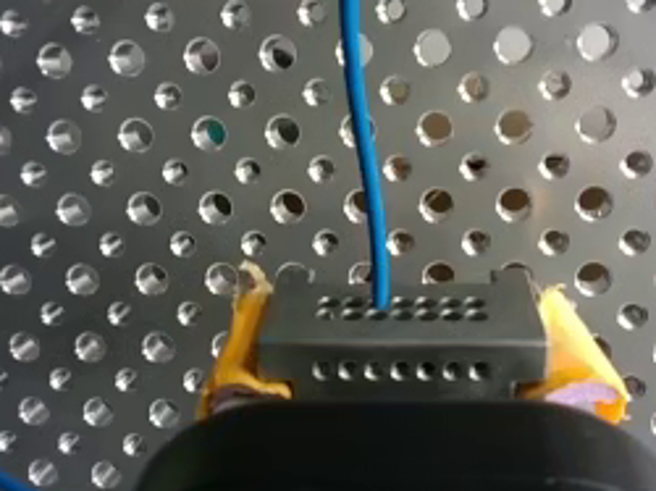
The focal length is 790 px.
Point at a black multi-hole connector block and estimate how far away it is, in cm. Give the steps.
Position in the image: (452, 345)
Edge pixels: (260, 338), (544, 334)
Apparent size = √((544 - 260)² + (338 - 334)²) = 284 px
Actual size ≈ 4.1 cm
Depth = focal length × actual size / apparent size = 790 × 4.1 / 284 = 11.4 cm
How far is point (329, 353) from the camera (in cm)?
11.4
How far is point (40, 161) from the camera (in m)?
0.216
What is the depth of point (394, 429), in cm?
7.7
